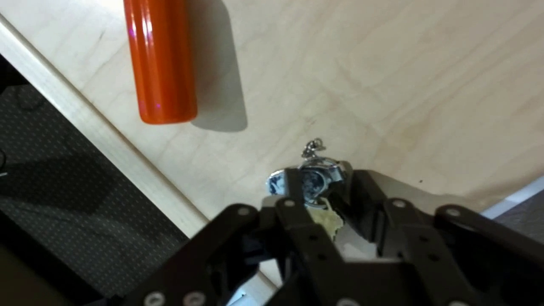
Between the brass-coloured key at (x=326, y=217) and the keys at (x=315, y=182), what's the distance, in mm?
20mm.
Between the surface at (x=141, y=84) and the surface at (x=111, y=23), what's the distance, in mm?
55mm.
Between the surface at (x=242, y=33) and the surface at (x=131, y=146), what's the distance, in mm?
95mm.
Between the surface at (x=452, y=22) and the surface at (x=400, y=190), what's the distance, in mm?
85mm.
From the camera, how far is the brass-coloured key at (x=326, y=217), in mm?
167mm.
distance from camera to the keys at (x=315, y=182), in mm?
166mm.
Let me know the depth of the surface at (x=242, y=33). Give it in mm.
158mm.
